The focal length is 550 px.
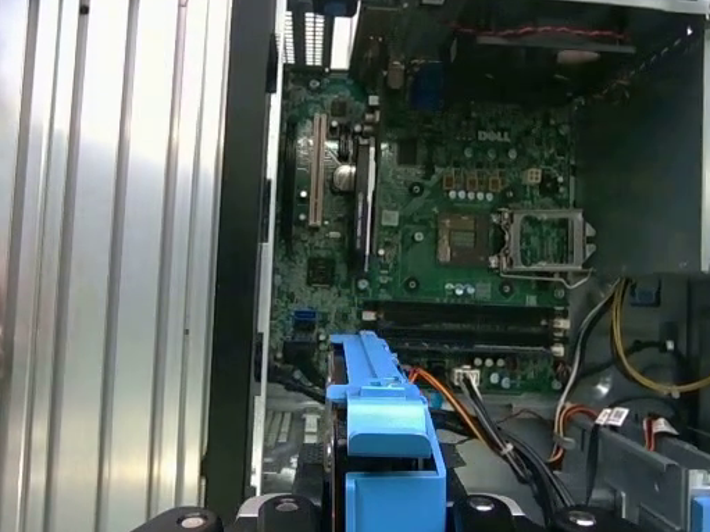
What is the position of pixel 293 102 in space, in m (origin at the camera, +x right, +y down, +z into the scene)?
(-0.048, -0.128, 0.429)

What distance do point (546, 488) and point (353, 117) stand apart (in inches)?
11.73

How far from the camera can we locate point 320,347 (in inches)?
16.41

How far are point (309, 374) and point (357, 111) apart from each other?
205 mm

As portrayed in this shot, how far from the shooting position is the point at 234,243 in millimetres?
267

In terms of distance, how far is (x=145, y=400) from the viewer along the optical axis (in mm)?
431

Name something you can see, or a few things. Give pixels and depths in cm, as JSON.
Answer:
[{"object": "motherboard", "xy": [453, 224], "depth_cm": 43.3}, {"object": "slatted table", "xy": [106, 195], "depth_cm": 43.5}]

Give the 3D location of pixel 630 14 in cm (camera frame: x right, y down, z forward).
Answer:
(14.8, -13.5, 29.6)

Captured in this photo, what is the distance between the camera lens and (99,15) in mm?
439

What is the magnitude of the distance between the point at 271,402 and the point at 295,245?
122mm

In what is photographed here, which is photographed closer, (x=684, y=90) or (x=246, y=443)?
(x=246, y=443)

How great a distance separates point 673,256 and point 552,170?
5.47 inches

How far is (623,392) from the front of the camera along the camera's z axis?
0.440 meters

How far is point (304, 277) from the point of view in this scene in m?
0.425

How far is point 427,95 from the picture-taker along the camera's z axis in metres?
0.425

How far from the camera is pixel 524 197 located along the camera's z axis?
17.30 inches

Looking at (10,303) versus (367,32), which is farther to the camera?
(10,303)

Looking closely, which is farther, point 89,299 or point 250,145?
point 89,299
